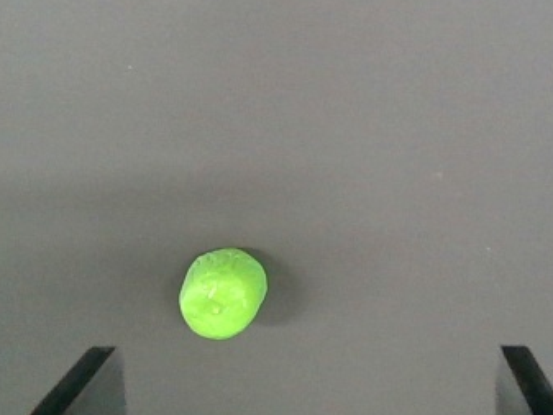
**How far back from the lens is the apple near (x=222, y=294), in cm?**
55.5cm.

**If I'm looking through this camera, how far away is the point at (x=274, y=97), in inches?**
22.1in.

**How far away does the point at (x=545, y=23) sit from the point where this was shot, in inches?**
20.3in.

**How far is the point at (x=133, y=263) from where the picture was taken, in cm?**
62.5cm.

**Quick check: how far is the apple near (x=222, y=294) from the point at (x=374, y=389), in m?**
0.199m.

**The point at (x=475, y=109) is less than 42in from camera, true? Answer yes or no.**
Yes.

